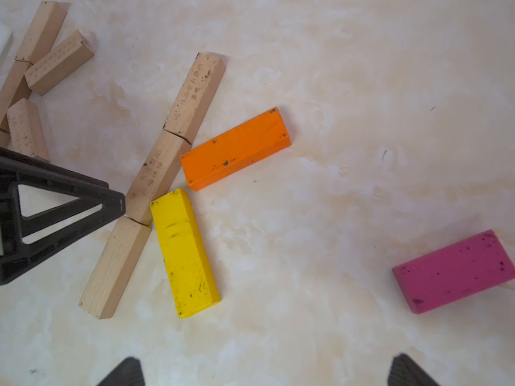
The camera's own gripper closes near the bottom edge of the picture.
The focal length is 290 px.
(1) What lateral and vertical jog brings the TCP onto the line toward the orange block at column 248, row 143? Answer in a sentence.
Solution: Move 11mm left and 31mm up to align with the orange block at column 248, row 143.
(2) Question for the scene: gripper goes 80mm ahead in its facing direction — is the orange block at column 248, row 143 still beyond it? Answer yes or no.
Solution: Yes.
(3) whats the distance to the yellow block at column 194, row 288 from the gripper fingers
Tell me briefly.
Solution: 124mm.
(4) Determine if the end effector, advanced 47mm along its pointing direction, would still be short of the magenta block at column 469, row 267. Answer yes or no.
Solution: Yes.
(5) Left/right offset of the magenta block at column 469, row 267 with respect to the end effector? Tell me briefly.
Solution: My estimate is 125mm right.
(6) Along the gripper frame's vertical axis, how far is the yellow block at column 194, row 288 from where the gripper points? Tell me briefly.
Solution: You'd move 53mm down.
